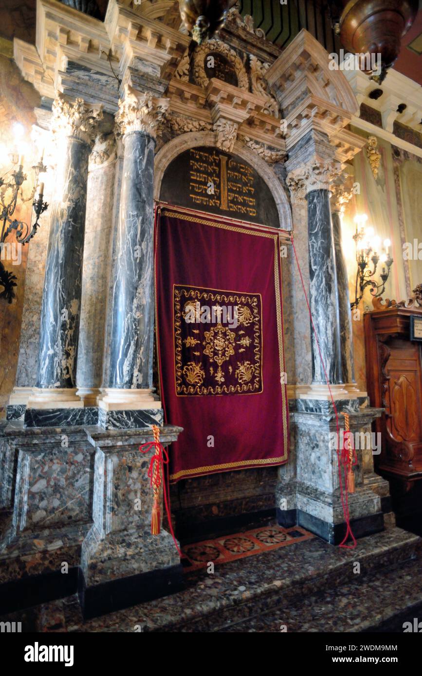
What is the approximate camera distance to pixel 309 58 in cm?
354

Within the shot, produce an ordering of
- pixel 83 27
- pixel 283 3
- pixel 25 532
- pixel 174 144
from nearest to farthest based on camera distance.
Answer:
pixel 25 532 < pixel 83 27 < pixel 174 144 < pixel 283 3

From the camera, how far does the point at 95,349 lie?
9.55 ft

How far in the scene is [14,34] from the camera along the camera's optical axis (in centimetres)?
304

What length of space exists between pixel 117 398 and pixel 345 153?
12.2 ft

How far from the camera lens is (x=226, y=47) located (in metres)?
3.76

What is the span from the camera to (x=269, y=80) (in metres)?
3.92

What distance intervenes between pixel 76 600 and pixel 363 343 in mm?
3844

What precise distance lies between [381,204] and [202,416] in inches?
157

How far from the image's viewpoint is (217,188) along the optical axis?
3574 millimetres

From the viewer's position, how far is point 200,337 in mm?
3170

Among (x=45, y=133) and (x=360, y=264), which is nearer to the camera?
(x=45, y=133)

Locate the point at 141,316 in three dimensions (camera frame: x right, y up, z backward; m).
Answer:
(-0.51, 0.16, -2.59)

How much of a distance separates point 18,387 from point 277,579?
92.0 inches

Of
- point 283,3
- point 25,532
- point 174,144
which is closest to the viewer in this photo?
point 25,532

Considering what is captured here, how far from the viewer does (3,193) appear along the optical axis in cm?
279

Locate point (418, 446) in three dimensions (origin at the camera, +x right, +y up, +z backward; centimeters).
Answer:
(240, -125, -408)

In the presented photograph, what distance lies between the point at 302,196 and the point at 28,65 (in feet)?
9.12

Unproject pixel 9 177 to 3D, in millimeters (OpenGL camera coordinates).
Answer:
(-1639, 1305, -2865)

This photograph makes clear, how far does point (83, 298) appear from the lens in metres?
2.98

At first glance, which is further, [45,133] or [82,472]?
[45,133]

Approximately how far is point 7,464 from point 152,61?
3.23 m

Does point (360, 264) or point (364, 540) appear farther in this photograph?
point (360, 264)
